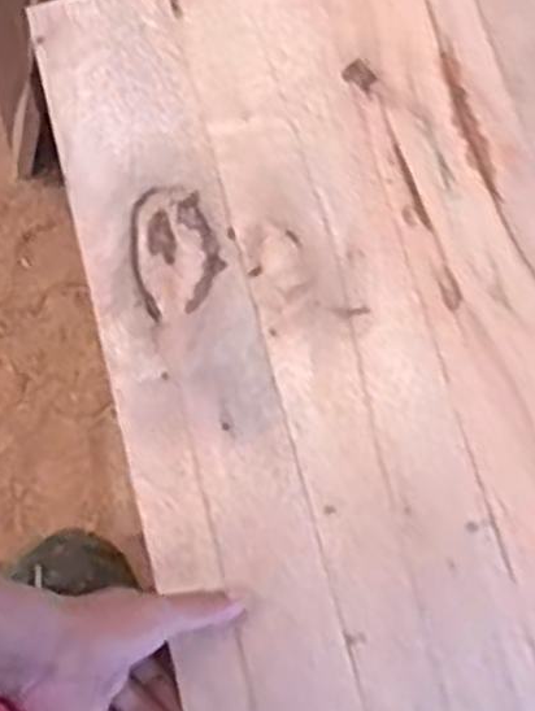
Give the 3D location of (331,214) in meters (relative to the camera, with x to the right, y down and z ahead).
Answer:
(0.044, -0.098, 0.688)

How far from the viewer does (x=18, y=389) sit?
1.54 metres

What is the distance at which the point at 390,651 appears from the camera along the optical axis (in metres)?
0.64

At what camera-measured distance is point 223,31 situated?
71.8cm

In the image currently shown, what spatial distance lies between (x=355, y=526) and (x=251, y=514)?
6.6cm

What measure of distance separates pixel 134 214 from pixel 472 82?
0.26 metres

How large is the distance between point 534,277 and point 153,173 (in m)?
0.27

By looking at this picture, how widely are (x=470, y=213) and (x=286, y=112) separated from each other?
0.15 m

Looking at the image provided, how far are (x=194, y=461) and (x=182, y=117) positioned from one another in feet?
0.81

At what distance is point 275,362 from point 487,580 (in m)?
0.19

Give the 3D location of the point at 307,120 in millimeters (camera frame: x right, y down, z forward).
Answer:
(28, -170, 704)

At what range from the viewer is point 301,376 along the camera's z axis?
66.9 centimetres

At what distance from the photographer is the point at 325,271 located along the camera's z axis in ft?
2.23

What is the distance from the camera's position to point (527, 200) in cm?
70.1

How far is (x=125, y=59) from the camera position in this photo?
710mm

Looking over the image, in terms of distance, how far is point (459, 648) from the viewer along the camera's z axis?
0.64 metres

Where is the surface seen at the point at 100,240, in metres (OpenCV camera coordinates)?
(-0.116, -0.080, 0.679)

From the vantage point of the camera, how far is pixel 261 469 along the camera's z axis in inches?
25.91

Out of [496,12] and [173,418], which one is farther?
[496,12]
